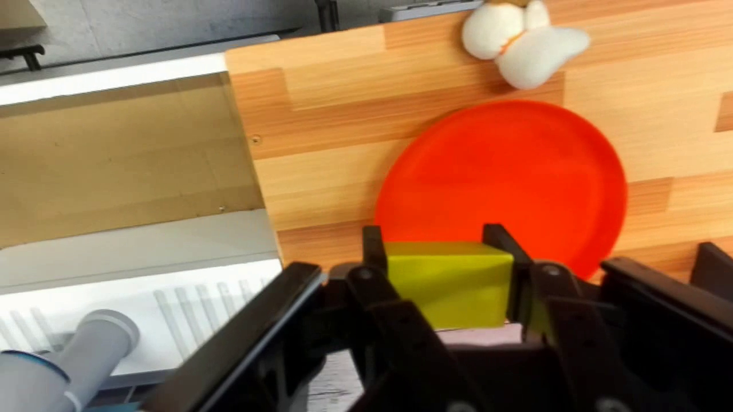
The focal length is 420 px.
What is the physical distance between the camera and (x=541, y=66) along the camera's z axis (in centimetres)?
24.3

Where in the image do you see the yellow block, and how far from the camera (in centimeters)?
(449, 281), 14.4 centimeters

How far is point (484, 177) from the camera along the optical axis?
12.30 inches

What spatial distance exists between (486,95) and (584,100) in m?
0.07

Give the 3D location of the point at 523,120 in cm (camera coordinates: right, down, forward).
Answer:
(10.8, -6.0, 29.1)

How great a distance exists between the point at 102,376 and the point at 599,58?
473 mm

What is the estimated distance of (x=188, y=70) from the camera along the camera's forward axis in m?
0.29

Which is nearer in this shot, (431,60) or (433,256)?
(433,256)

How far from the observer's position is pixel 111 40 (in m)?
0.77

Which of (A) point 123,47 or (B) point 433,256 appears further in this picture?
(A) point 123,47

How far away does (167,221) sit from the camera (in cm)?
43.5

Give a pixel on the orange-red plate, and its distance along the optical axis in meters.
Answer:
(504, 177), 0.312 meters

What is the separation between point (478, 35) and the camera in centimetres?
24.8

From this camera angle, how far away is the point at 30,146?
38.3 cm

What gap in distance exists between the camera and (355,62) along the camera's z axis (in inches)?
10.80

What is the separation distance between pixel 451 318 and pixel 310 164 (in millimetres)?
187

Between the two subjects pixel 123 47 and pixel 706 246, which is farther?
pixel 123 47

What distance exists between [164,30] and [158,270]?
0.59 meters

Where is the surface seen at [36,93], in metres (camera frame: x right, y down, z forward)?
(-0.231, -0.080, 0.294)
